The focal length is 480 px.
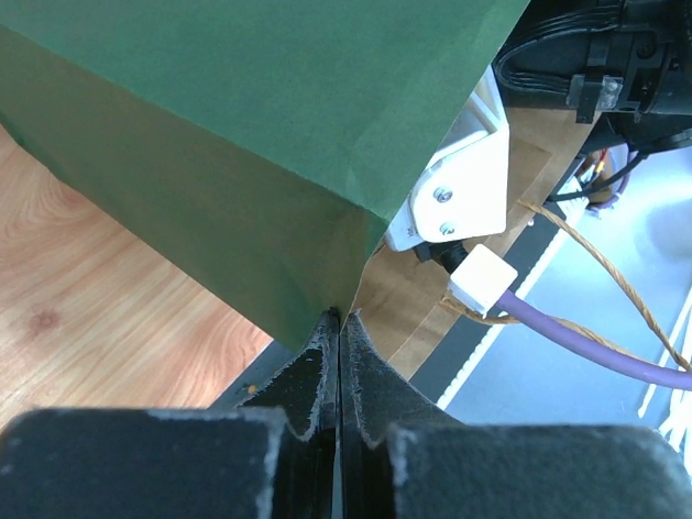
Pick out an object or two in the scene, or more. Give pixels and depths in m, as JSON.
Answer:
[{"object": "green paper", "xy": [232, 127], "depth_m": 0.110}]

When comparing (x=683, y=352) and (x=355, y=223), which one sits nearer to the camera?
(x=355, y=223)

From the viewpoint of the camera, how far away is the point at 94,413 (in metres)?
0.03

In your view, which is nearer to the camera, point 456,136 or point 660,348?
point 456,136

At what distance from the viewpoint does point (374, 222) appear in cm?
10.0

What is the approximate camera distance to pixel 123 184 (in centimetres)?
18.3

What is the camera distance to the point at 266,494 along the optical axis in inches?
1.21

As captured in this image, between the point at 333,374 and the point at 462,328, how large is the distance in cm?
37.2

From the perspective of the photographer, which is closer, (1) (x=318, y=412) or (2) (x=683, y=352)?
(1) (x=318, y=412)

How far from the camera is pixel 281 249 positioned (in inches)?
5.23

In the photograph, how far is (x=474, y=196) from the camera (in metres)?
0.15

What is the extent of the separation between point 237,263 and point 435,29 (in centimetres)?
9.7

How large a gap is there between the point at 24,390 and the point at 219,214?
22.6cm

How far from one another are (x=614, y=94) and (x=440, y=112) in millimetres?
117

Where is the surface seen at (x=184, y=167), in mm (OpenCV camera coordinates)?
(-46, -26, 135)

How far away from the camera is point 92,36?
0.13 metres

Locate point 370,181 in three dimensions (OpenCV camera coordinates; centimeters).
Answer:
(0.5, -1.6, 10.0)

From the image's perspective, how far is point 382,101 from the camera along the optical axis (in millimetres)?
104
